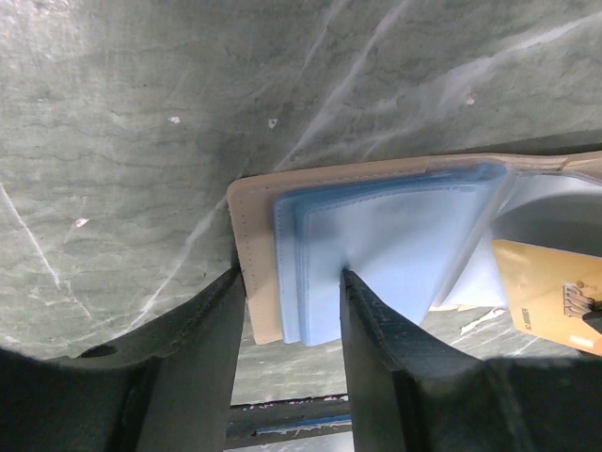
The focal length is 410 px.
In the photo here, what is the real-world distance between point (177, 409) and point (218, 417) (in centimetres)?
3.5

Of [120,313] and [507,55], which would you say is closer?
[507,55]

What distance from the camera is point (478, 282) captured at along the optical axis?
17.6cm

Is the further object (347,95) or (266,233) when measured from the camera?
(266,233)

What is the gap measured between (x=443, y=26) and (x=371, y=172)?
4.4cm

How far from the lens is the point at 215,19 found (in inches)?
3.10

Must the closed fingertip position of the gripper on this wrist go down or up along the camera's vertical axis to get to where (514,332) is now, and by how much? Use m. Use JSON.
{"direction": "down", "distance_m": 0.054}

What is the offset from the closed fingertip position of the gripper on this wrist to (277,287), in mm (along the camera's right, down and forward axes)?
(-5, 5, 5)

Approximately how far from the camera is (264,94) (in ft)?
0.308

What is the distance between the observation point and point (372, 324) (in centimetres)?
9.1

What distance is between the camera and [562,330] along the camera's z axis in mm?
161

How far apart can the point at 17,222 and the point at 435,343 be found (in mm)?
112

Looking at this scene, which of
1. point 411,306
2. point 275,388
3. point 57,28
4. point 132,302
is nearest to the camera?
point 57,28

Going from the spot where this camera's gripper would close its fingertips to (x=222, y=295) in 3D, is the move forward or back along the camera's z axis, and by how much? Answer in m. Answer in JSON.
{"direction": "back", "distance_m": 0.038}

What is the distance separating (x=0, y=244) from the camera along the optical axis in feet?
0.385

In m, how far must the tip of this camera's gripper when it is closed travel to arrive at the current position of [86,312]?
0.080

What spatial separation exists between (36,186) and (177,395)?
0.069 metres

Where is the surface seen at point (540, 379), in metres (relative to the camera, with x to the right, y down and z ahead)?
(0.019, 0.012, 0.032)

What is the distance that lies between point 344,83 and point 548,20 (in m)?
0.048

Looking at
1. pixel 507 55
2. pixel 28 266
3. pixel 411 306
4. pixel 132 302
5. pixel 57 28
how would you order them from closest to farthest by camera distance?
pixel 57 28 → pixel 507 55 → pixel 28 266 → pixel 132 302 → pixel 411 306

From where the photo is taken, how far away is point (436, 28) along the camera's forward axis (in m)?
0.088

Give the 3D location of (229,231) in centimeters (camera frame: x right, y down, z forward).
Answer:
(-2.3, 0.2, 13.1)

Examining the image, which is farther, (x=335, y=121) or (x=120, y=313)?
(x=120, y=313)

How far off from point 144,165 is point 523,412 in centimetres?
9.7

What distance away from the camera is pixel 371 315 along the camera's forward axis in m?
0.096

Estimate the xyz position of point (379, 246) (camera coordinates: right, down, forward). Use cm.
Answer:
(2.7, 0.7, 13.9)

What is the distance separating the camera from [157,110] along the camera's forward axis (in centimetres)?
9.2
